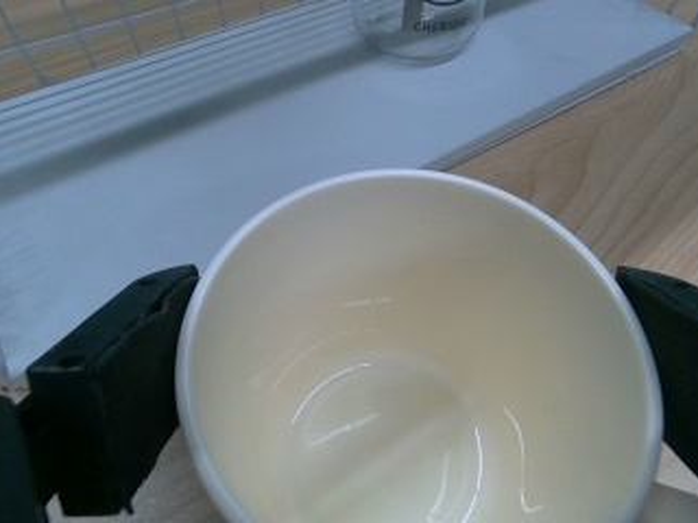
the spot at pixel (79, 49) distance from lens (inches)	11.1
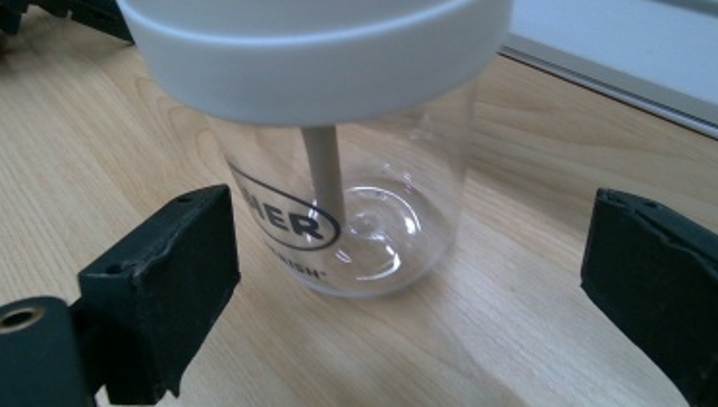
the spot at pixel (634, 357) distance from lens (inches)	4.9
